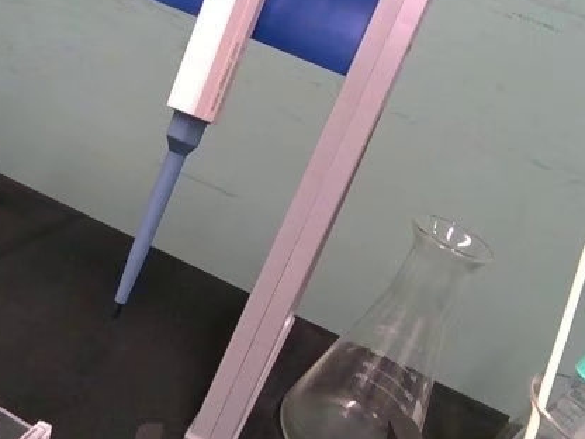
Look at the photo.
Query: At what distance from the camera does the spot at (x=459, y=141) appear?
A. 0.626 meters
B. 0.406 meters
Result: A
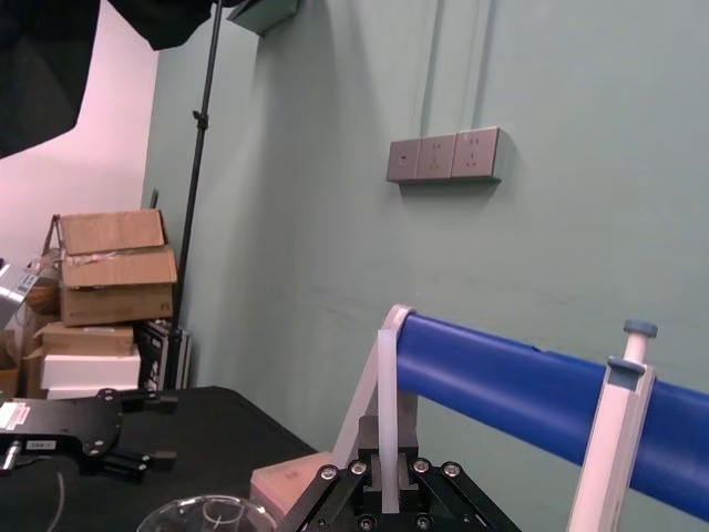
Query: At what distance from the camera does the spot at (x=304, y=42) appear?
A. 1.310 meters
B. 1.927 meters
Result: A
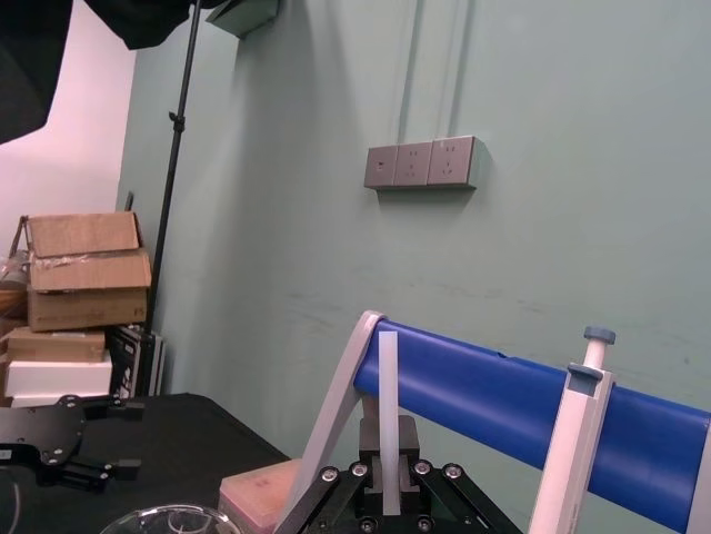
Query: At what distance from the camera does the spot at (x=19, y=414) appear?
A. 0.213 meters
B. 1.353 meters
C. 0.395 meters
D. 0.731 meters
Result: C
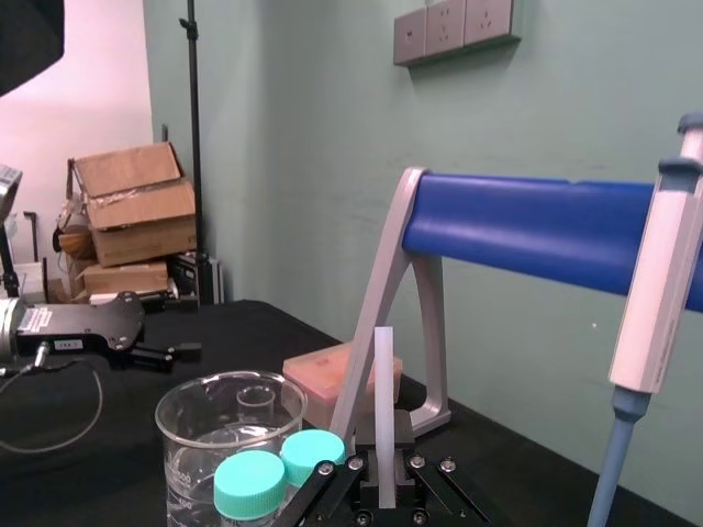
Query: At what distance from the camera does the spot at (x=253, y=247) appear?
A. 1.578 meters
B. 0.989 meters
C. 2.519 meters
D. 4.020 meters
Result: A
